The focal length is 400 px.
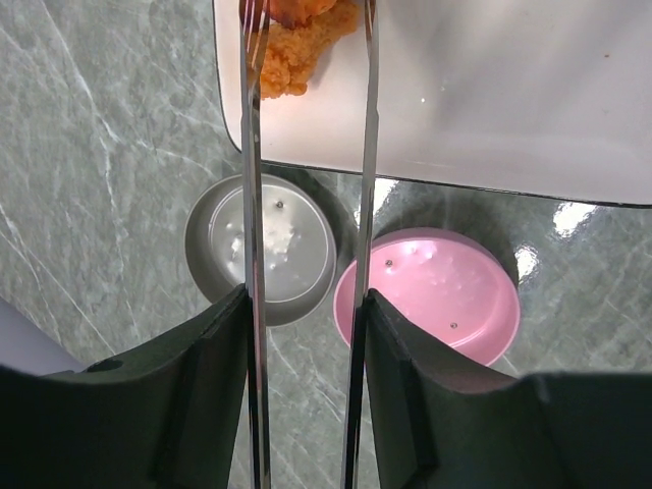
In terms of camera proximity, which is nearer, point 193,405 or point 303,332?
point 193,405

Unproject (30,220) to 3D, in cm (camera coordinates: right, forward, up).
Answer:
(-31.8, 42.5, 2.9)

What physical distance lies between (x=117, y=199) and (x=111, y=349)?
20.1 centimetres

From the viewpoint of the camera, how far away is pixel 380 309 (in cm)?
11.7

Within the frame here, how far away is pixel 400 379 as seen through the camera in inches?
2.92

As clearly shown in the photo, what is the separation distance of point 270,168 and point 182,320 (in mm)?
193

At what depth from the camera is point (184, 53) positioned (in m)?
0.28

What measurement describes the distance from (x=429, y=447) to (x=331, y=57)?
21.6 cm

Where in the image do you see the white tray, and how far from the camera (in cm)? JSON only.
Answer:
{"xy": [489, 91], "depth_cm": 20.4}

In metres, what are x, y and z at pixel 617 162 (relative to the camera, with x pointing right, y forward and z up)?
(0.139, 0.187, 0.040)

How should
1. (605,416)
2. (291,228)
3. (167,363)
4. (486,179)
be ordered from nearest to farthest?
(605,416) → (167,363) → (486,179) → (291,228)

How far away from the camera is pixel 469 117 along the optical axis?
21.1cm

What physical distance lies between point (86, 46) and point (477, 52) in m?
0.29

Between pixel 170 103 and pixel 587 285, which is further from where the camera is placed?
pixel 170 103

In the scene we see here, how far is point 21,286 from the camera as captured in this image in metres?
0.48

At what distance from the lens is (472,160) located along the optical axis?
0.686 feet

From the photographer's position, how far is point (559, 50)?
187 millimetres

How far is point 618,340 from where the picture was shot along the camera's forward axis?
0.24 m
